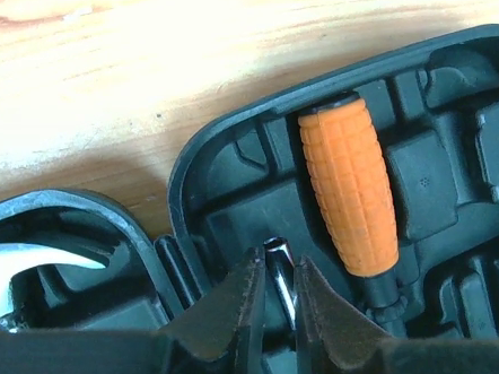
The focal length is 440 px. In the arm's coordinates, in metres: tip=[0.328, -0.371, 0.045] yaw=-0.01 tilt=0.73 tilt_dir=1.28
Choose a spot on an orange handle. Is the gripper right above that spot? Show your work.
Orange handle: pixel (343, 153)
Going straight down, the gripper lands at: (261, 241)
Offset right in the image ≈ 0.020 m
Offset up in the image ≈ 0.037 m
Image right, in the arm's axes = (cos(yaw), sin(yaw)) = (cos(-0.01), sin(-0.01)) = (1.000, -0.010)
Image up, in the arm's axes = (-sin(yaw), cos(yaw)) = (0.010, 1.000)
Move = offset right · image right + offset up · image up = 0.020 · (1.000, -0.010) + 0.037 · (0.010, 1.000) = (0.020, 0.037) m
Goal = tip + move = (0.328, -0.371) + (0.020, 0.037) = (0.348, -0.334) m
Distance to move = √(0.020² + 0.037²) = 0.042 m
Lined up (within 0.02 m)? 0.042 ≥ 0.02, so no
